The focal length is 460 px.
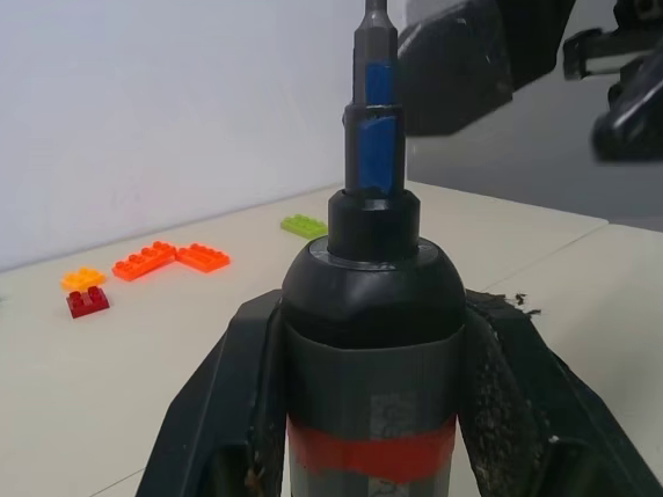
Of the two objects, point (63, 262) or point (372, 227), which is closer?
point (372, 227)

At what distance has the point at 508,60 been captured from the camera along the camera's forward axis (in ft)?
0.322

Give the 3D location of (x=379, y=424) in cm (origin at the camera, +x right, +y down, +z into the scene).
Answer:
(0.8, 2.9, 7.5)

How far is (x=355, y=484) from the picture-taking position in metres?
0.079

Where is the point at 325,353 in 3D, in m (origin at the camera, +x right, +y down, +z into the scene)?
(-0.001, 0.017, 0.073)

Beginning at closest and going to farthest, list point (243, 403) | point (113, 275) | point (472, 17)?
point (243, 403)
point (472, 17)
point (113, 275)

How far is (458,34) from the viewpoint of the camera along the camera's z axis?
0.299 ft

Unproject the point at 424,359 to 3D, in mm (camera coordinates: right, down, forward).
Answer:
(15, 18, 74)

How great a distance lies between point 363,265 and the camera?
0.074 m

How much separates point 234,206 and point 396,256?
610 millimetres

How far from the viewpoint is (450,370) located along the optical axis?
0.078 metres

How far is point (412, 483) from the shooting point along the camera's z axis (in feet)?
0.264

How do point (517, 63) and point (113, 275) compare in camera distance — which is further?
point (113, 275)

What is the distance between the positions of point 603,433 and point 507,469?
1.5 cm

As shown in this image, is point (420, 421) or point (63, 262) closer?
point (420, 421)

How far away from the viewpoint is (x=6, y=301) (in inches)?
17.23

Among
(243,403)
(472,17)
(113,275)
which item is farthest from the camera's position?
(113,275)

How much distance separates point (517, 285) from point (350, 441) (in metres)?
0.368

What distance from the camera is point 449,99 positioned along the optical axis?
0.319ft

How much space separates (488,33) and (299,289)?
0.065 meters

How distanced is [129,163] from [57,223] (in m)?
0.108

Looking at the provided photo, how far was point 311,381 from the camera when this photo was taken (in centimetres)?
7.7

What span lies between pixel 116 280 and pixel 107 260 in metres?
0.064
